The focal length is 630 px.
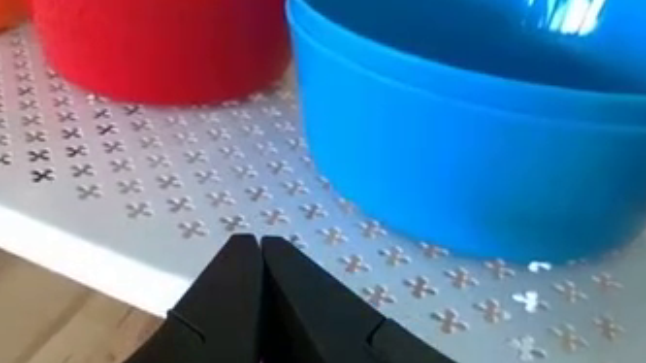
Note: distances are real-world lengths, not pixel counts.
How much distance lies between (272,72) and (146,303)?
0.115 meters

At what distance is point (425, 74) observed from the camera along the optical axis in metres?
0.134

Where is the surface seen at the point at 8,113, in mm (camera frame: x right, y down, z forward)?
(-107, -23, 198)

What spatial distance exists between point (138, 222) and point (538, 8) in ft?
0.512

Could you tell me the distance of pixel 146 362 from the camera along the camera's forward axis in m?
0.062

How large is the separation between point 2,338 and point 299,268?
28.5cm

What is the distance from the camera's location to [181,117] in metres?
0.212

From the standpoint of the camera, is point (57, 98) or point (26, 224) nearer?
point (26, 224)

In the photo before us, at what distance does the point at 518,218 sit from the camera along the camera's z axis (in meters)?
0.157

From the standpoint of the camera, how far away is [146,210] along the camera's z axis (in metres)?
0.168

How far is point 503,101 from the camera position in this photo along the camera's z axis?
0.435ft

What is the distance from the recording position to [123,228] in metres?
0.160

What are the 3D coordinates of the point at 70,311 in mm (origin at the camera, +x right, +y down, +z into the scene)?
(-142, 74, 339)

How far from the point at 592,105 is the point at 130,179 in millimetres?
117

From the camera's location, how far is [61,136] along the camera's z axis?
19.0 centimetres

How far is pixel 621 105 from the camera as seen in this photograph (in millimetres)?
133

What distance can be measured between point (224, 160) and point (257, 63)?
0.048 m

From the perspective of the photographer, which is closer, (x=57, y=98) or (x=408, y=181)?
(x=408, y=181)

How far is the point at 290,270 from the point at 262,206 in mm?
86

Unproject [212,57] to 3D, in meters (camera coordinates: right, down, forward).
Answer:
(-0.038, -0.042, 0.209)

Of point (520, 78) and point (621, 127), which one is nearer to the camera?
point (621, 127)
